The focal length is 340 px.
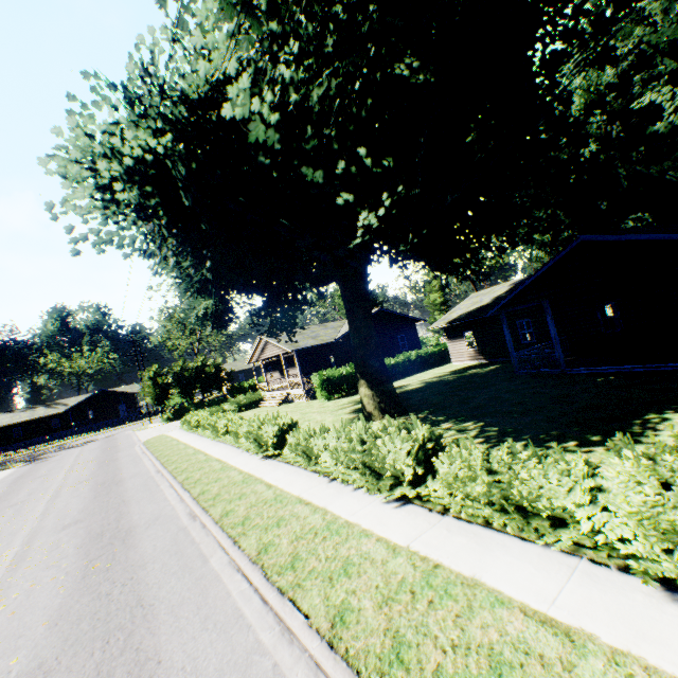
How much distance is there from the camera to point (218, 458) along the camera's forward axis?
50.5ft

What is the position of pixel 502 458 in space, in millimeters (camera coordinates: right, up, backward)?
(3063, -2230, -6344)

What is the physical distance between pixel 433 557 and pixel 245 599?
314 cm

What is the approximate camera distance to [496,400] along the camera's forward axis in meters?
14.1

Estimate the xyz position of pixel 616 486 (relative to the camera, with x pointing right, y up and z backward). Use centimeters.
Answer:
(382, -204, -468)

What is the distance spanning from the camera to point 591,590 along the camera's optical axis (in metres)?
4.04

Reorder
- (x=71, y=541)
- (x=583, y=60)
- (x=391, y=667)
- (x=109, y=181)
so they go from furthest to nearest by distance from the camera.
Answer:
(x=109, y=181) → (x=71, y=541) → (x=583, y=60) → (x=391, y=667)

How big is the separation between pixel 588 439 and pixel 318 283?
1402 centimetres

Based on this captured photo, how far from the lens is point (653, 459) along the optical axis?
4520mm

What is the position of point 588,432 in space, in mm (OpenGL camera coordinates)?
(6457, -2426, -8773)

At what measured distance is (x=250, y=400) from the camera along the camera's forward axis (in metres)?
33.2

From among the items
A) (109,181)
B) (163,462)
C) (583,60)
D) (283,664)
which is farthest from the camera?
(163,462)

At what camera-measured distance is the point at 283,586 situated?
545cm

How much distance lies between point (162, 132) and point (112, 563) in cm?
1310

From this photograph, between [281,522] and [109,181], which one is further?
[109,181]

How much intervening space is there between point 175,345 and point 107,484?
1787 inches

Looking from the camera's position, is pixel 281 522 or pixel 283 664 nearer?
pixel 283 664

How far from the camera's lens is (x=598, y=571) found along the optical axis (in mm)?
4293

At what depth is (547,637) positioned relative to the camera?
11.8ft

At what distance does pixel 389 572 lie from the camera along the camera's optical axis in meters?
5.18

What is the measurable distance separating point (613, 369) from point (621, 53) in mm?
25117

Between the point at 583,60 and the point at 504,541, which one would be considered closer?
the point at 504,541

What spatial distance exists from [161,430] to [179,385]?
10.4m
